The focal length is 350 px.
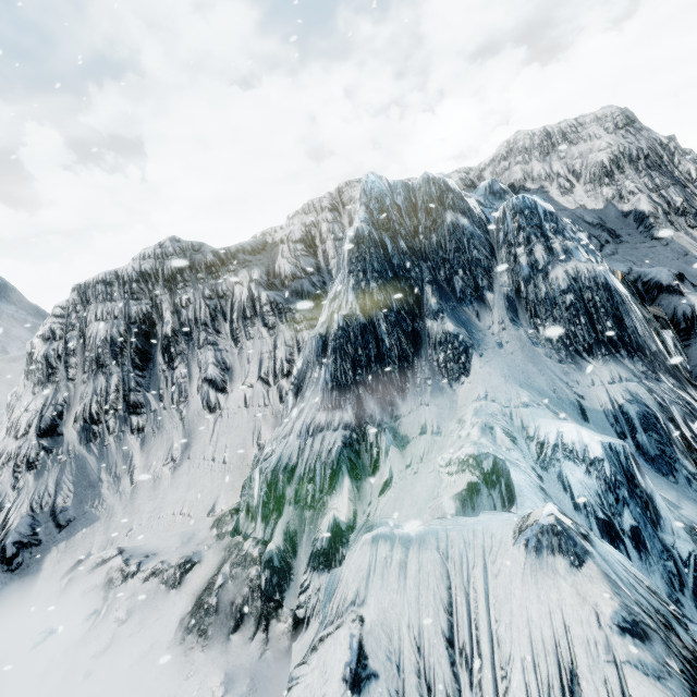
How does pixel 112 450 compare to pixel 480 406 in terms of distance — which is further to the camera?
pixel 112 450

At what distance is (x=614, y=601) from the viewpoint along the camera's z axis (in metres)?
1.95

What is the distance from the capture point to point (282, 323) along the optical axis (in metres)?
8.51

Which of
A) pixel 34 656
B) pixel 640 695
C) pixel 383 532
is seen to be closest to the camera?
pixel 640 695

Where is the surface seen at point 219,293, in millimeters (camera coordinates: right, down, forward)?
(-3376, -1439, 9117)

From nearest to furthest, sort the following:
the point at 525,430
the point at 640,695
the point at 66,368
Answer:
1. the point at 640,695
2. the point at 525,430
3. the point at 66,368

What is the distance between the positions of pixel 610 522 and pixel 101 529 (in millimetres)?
7356

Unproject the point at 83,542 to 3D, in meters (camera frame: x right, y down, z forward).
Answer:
(-4.45, 3.26, 5.85)

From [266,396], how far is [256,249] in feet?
16.4

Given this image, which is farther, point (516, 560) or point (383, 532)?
point (383, 532)

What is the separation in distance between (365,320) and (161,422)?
5.02 meters

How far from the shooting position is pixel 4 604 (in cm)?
513

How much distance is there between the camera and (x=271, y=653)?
11.3 ft

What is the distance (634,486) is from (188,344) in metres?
8.47

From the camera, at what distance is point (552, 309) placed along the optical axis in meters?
5.51

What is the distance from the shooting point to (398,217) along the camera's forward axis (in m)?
7.61

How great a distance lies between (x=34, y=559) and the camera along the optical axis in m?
5.70

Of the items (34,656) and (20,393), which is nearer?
(34,656)

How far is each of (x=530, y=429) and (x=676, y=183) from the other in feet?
27.4

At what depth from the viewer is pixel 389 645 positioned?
233 cm

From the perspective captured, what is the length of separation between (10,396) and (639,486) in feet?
40.4

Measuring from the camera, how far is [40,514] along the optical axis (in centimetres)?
618

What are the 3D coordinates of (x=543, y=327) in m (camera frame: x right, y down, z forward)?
(3.08, -0.33, 5.48)
